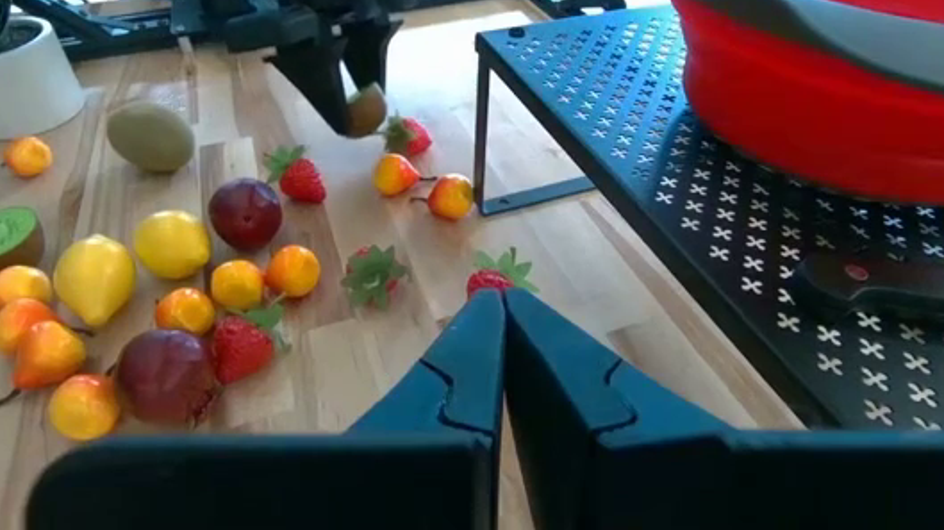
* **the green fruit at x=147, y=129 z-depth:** 17.6 inches.
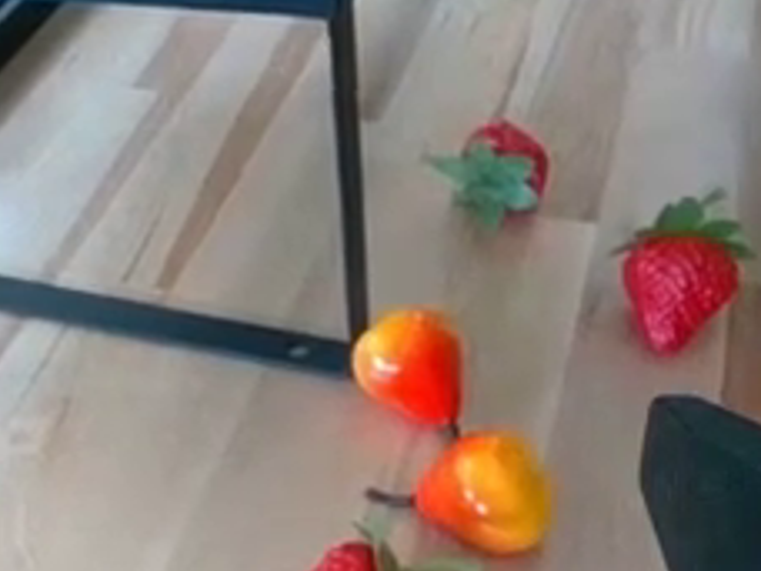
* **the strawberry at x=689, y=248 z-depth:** 12.7 inches.
